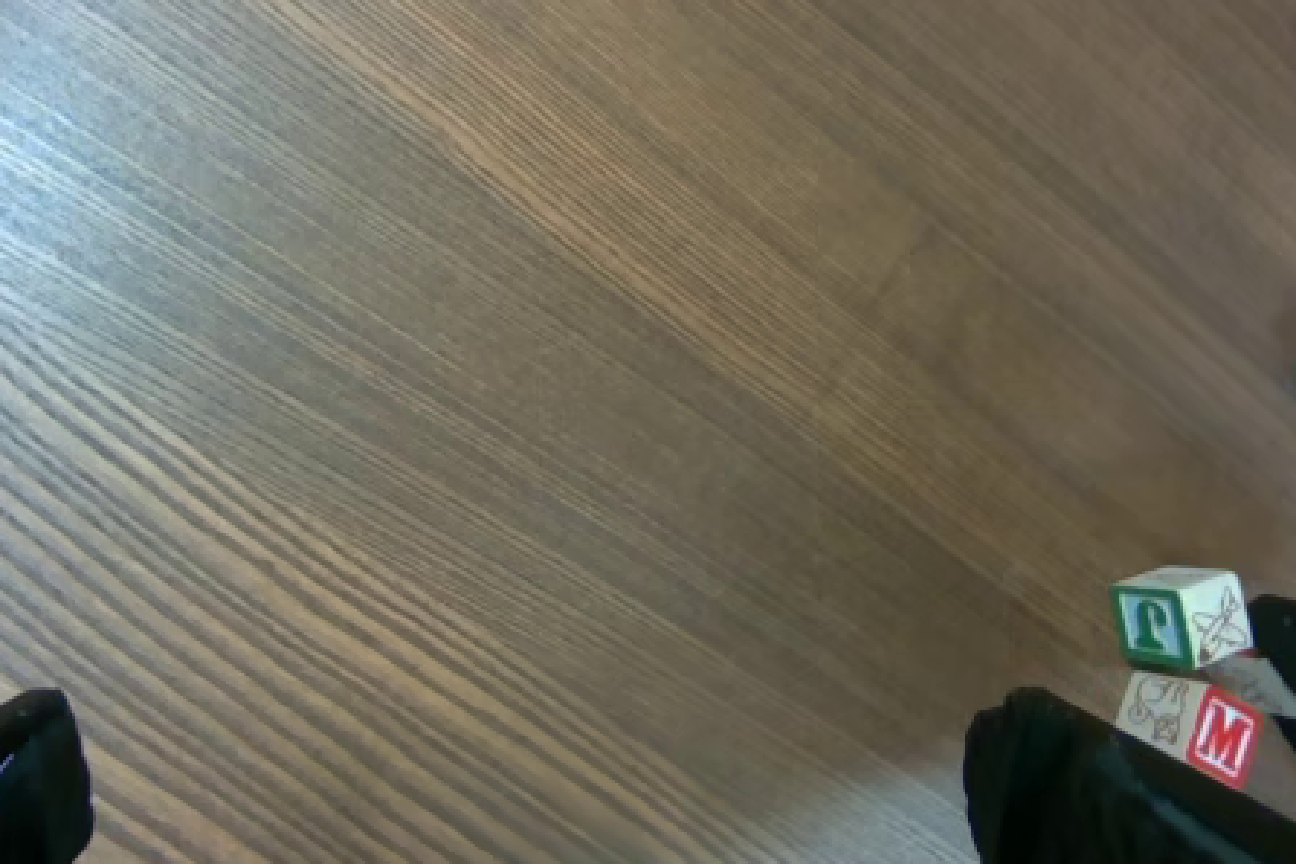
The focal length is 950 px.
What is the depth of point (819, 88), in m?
0.351
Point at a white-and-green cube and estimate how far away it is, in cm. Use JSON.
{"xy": [1181, 607], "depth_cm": 34.4}
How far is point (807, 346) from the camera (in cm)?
33.9
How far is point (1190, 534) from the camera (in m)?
0.383
